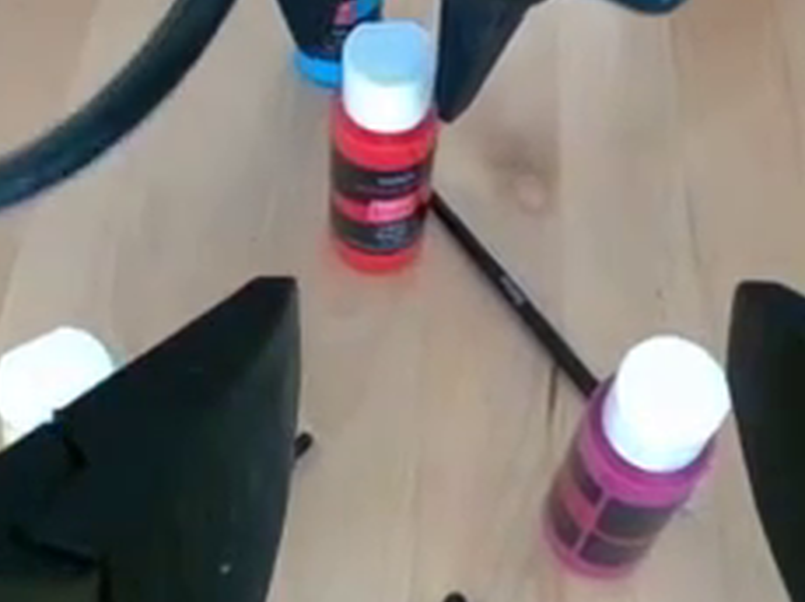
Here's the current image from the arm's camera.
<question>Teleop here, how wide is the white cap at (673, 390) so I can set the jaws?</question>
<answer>2.5 centimeters</answer>
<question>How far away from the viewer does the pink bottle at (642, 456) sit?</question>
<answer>27.2 centimeters</answer>
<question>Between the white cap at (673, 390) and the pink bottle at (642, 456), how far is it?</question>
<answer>1.9 centimeters</answer>
